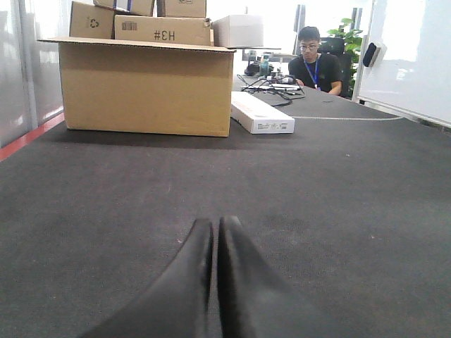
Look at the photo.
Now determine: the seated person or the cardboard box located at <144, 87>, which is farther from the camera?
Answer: the seated person
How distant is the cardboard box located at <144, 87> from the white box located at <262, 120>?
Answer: 35.6 cm
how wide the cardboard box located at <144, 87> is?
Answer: 24.8 cm
